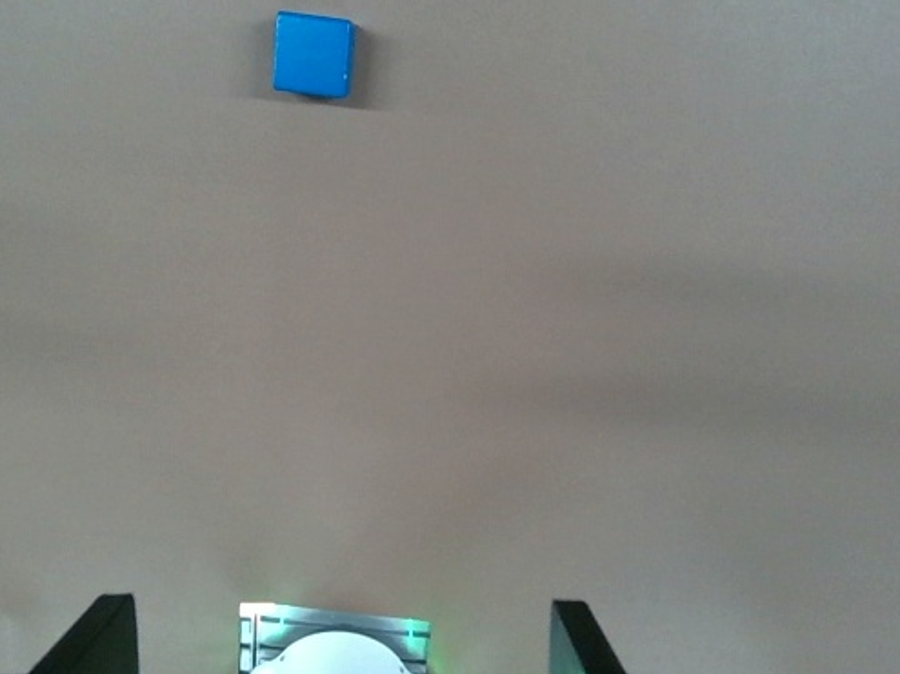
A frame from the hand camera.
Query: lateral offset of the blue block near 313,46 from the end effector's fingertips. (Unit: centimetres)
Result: Probably 4.2 centimetres to the left.
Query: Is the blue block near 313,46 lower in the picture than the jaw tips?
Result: No.
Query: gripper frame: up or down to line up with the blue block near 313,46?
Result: Move the gripper up.
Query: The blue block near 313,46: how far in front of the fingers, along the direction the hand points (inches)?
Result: About 13.2 inches, forward only.
